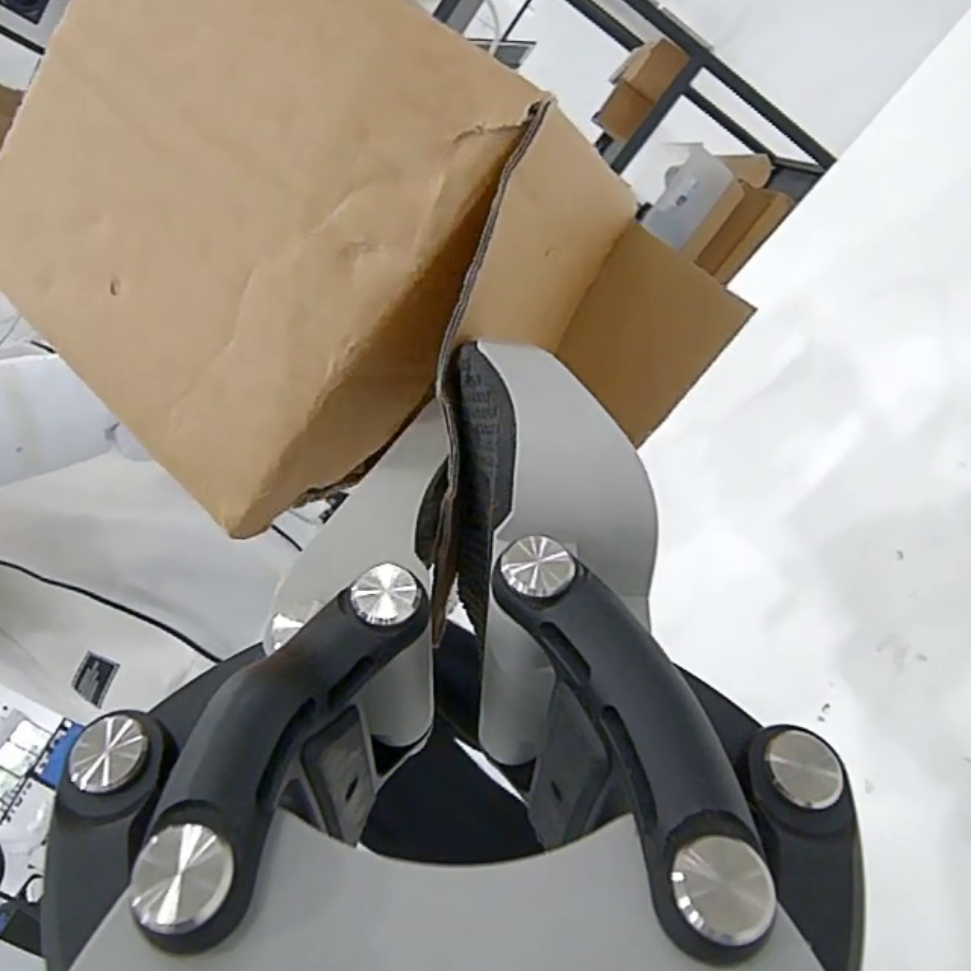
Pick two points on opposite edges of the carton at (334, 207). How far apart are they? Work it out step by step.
Physical size ~ 8.3 cm
Endpoints: (121, 420), (487, 55)
Size in pixels = sqrt((487 - 121)**2 + (420 - 55)**2) = 517 px
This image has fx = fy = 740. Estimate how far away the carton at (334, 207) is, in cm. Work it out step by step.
Distance from the camera = focal length * physical size / size in pixels = 740 * 8.3 / 517 = 11.9 cm
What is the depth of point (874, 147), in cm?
47.6
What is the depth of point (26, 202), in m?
0.125
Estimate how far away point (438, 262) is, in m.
0.107
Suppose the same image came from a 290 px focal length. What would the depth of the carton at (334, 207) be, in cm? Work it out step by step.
Distance from the camera = focal length * physical size / size in pixels = 290 * 8.3 / 517 = 4.7 cm
